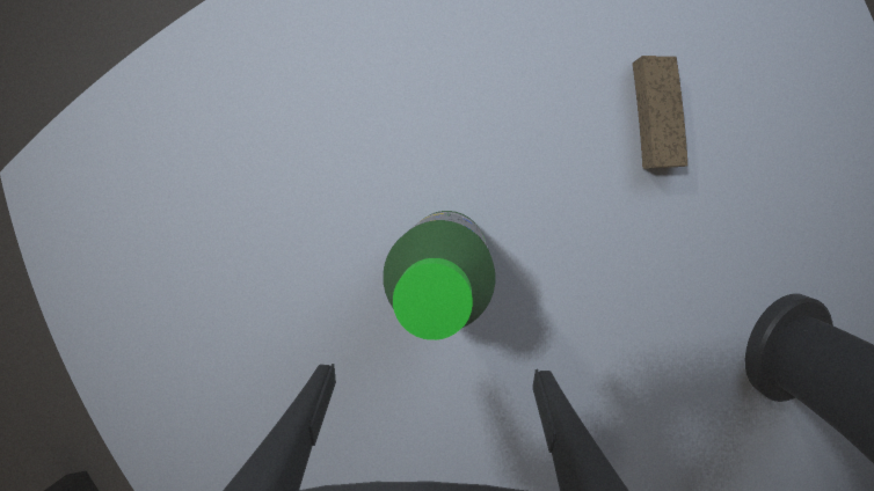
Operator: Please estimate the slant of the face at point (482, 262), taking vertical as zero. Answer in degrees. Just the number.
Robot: 25
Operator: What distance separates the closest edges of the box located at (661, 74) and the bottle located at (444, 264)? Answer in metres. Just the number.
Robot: 0.123
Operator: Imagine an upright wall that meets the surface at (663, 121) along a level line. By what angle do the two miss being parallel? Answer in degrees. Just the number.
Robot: 90
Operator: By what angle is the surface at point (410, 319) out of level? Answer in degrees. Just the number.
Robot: 0
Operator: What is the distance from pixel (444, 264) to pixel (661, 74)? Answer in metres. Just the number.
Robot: 0.217
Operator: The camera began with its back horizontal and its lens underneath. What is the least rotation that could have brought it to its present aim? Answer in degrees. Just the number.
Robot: 8
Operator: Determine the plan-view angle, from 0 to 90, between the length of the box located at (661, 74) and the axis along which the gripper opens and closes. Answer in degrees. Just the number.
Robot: 85
